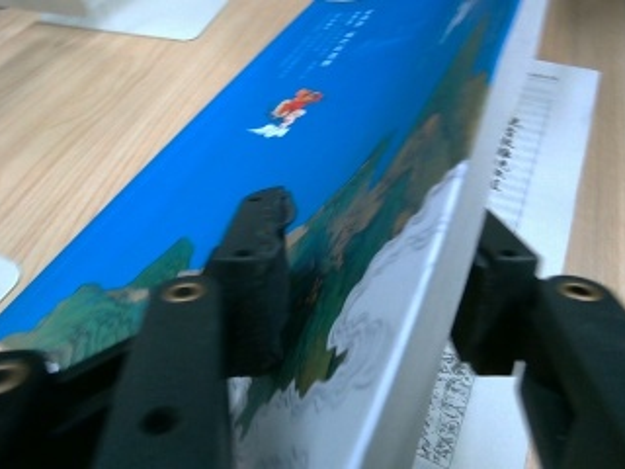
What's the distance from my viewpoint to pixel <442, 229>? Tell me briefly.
About 7.5 cm.

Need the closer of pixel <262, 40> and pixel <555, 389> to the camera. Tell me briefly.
Pixel <555, 389>, by the look of it.

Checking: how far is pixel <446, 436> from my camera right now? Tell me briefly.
About 13.9 cm.

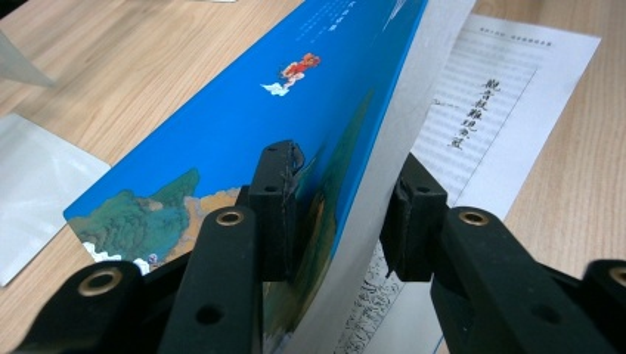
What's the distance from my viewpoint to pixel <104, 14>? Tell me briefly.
About 32.2 cm.

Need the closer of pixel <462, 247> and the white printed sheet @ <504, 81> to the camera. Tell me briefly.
Pixel <462, 247>, by the look of it.

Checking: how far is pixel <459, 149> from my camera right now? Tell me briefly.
About 17.2 cm.

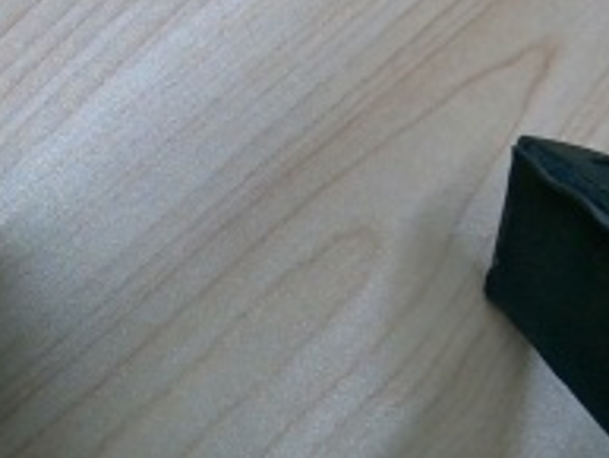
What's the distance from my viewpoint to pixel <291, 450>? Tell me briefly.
About 9.5 cm.

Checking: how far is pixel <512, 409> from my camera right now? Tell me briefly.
About 10.2 cm.

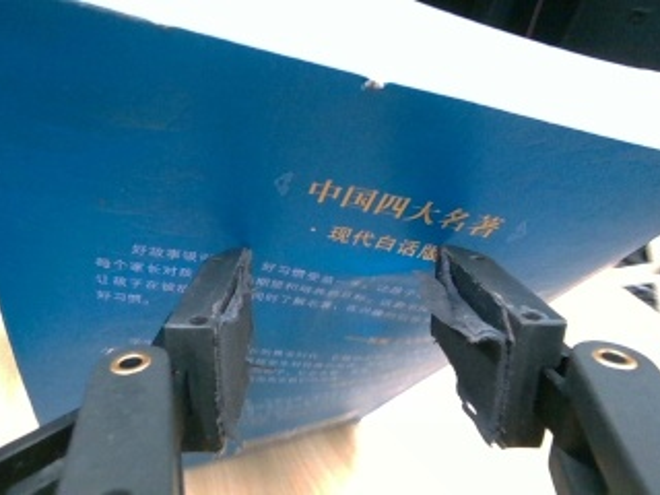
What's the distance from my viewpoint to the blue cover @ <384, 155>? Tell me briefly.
About 10.4 cm.

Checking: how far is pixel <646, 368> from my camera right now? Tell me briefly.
About 6.4 cm.

